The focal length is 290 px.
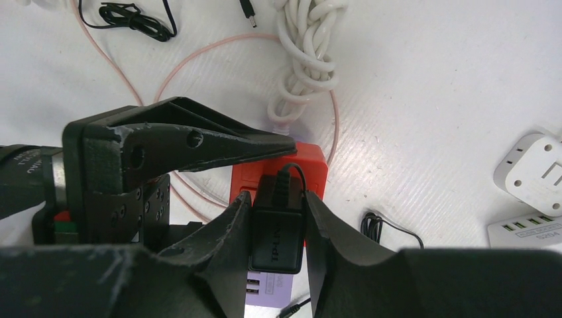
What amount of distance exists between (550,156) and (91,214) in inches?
12.65

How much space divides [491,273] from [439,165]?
258 mm

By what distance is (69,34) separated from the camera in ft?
0.836

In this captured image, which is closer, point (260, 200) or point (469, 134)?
point (260, 200)

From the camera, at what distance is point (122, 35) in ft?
0.827

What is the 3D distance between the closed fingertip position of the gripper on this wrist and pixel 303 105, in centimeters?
11.7

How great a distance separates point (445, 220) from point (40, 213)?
0.298 meters

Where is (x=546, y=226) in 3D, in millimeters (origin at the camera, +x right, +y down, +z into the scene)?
(228, 58, 242)

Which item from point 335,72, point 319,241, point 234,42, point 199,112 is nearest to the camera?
point 319,241

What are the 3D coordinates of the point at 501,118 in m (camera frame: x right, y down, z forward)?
(0.193, -0.035, 0.246)

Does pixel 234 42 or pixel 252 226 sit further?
pixel 234 42

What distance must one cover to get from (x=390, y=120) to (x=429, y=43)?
6.9 cm

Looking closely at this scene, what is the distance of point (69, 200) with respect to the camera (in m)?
0.093

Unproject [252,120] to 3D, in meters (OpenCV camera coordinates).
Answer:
(-0.025, -0.035, 0.261)

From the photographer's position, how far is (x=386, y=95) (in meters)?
0.249

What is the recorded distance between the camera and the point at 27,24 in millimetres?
255

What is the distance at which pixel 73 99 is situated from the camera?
0.881ft

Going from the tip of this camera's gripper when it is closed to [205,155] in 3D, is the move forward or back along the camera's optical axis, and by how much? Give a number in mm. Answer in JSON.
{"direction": "back", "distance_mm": 26}

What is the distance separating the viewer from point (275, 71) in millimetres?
250

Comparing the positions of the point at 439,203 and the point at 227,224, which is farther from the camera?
the point at 439,203

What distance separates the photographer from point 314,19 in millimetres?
209

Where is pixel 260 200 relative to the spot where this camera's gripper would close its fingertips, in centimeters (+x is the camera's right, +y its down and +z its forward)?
(-0.8, 0.1, -1.6)

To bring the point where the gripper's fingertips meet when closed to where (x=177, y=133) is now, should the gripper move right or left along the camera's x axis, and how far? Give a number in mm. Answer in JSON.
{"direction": "left", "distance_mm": 39}

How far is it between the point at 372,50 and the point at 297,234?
185 mm

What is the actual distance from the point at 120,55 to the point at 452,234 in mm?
351

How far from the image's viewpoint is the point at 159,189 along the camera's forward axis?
0.166 meters

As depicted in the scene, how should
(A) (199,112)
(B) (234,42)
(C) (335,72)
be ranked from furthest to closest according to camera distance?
1. (B) (234,42)
2. (C) (335,72)
3. (A) (199,112)
